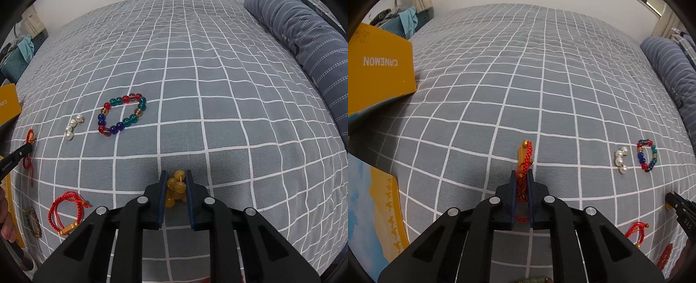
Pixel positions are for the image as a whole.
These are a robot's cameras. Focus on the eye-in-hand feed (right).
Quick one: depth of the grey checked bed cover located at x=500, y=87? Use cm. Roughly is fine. About 19 cm
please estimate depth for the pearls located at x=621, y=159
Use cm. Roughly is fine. About 14 cm
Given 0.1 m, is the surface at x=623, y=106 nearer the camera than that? No
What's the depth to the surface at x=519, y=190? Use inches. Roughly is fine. About 4 in
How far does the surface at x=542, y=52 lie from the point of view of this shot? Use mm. About 264 mm
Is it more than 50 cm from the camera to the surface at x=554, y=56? No
